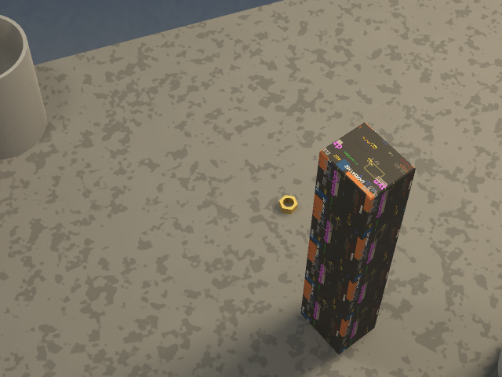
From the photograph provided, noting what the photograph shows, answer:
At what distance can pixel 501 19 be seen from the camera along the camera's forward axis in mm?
887

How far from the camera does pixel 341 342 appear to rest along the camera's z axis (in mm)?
674

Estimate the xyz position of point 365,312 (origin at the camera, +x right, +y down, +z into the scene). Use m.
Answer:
(0.079, 0.085, 0.663)

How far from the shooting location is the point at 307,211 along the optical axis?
762mm

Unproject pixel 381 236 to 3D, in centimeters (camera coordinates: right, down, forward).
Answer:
(7.9, 2.9, 58.0)

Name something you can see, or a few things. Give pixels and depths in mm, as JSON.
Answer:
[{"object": "box", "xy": [353, 234], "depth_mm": 568}]

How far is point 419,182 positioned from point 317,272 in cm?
17.6

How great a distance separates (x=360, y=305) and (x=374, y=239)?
0.281 ft

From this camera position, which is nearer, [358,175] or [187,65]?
[358,175]

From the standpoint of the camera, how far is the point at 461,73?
848 millimetres

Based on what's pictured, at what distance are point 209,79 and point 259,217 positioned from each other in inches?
5.88

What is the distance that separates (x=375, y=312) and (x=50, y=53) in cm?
156.4

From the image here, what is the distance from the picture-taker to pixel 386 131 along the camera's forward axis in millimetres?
810

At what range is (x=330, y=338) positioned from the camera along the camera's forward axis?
68.7 cm

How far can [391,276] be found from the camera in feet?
2.39

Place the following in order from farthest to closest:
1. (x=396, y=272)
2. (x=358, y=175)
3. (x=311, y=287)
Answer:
(x=396, y=272), (x=311, y=287), (x=358, y=175)

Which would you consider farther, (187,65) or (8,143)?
(187,65)

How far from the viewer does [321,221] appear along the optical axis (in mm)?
595
